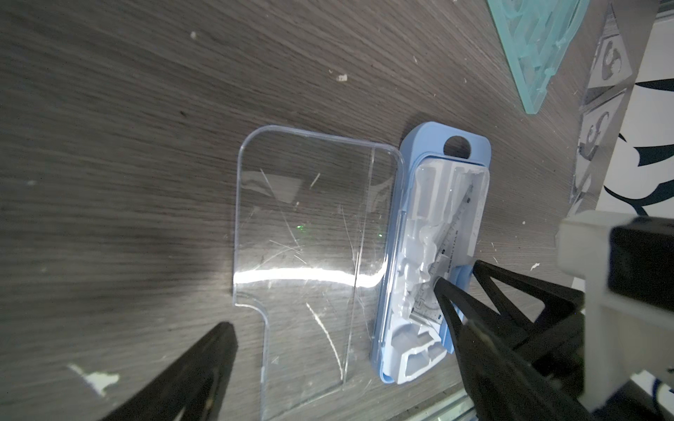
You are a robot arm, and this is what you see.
Comparing the point at (435, 210) and the point at (90, 242), the more distant object is the point at (435, 210).
Given the point at (187, 298) and the point at (429, 125), the farther one from the lens is the point at (429, 125).
By my estimate, the point at (91, 211) is 88 millimeters from the camera.
Ranking the point at (142, 285) and the point at (67, 102) by depth, the farther comes out as the point at (142, 285).
The distance separating the point at (67, 102) and the point at (91, 211) is roughly 36 millimeters.
